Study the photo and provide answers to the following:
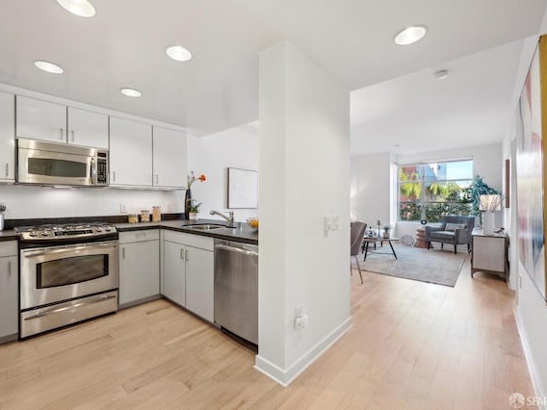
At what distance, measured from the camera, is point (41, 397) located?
1.57 m

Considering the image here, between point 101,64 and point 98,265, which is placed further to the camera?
point 98,265

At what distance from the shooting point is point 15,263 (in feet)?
7.13

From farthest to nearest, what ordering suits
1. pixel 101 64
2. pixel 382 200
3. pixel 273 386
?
pixel 382 200 > pixel 101 64 > pixel 273 386

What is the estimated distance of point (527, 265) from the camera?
1.83 metres

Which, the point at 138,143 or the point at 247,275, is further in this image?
the point at 138,143

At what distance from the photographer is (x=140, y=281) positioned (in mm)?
2940

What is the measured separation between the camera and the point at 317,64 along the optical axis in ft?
6.66

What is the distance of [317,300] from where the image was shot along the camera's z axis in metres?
2.07

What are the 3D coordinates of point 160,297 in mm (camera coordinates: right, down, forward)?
(-1398, 1145, 3165)

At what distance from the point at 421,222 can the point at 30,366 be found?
8213 millimetres

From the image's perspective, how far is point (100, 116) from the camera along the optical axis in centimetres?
293

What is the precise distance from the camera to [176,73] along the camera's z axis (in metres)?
2.24

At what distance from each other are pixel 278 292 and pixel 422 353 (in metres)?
1.32

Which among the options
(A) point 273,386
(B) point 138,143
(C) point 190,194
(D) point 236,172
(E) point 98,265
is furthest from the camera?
(D) point 236,172

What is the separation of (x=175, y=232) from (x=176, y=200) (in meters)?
1.19

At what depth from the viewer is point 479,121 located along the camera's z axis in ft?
14.9

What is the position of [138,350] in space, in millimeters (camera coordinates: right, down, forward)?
(-1105, 1189, 2088)

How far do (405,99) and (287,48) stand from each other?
2.49 meters

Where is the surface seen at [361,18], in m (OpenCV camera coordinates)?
(0.52, -1.10, 1.56)

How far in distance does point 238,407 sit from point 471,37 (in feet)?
8.98

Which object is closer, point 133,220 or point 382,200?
point 133,220

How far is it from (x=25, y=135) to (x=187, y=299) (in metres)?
2.25
